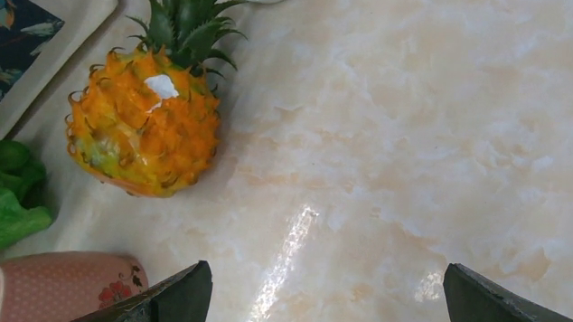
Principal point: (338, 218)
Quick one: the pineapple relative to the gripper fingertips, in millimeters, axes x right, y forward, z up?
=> -127, 111, 86
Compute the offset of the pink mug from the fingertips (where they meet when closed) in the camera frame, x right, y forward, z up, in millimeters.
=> -210, 115, -32
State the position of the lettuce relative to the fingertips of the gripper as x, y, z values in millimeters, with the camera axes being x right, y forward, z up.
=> -308, 209, 23
